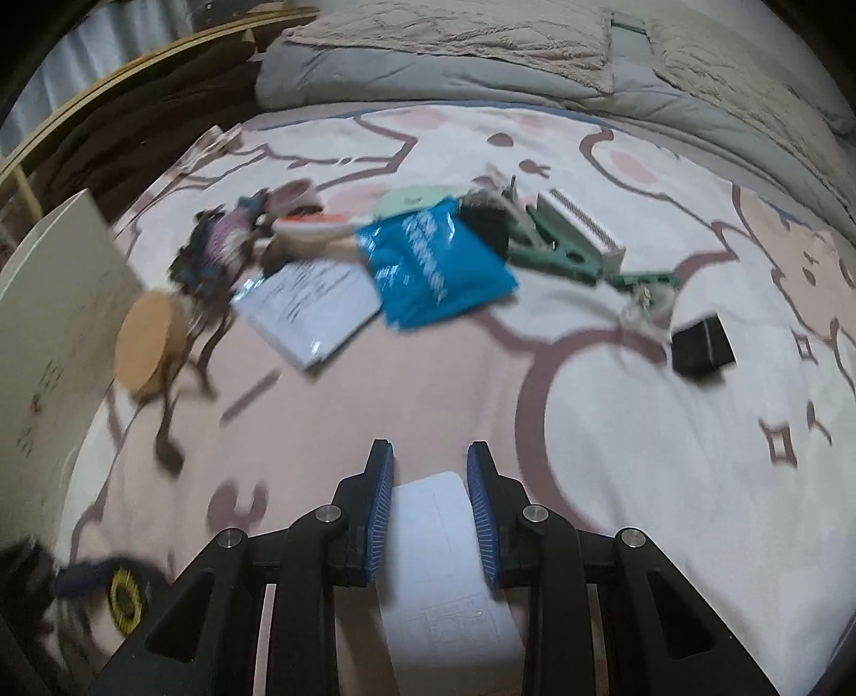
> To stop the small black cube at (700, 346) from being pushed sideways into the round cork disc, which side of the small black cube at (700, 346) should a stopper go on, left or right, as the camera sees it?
left
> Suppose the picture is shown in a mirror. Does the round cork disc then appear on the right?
yes
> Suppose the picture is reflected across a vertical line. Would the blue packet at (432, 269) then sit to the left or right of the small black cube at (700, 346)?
right
